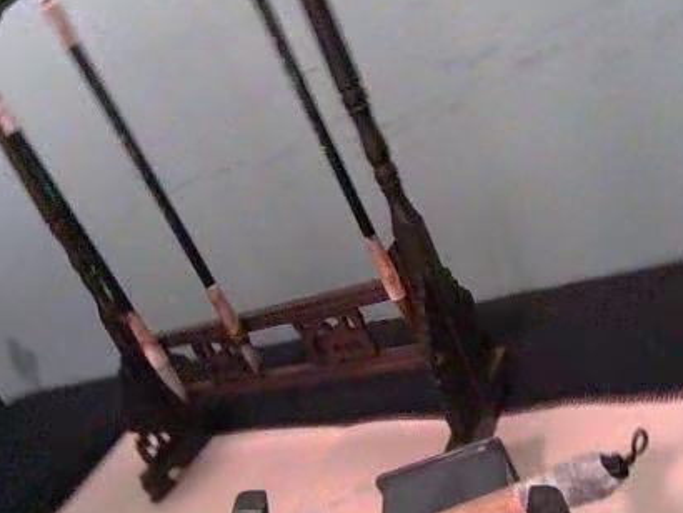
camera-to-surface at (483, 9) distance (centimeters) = 43.8
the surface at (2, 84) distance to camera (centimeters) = 66.0
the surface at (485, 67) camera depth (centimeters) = 45.5
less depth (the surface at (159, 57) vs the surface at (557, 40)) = surface at (557, 40)
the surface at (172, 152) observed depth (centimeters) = 61.0
